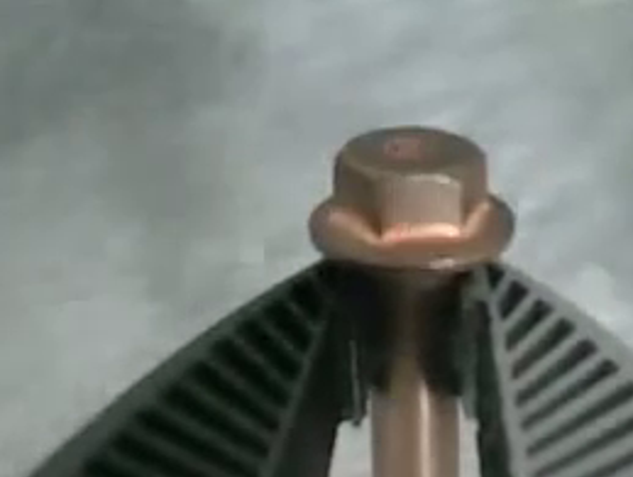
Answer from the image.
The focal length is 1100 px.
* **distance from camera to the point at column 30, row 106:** 221 mm.
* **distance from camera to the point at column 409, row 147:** 116 mm.
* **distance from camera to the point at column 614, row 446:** 93 mm.
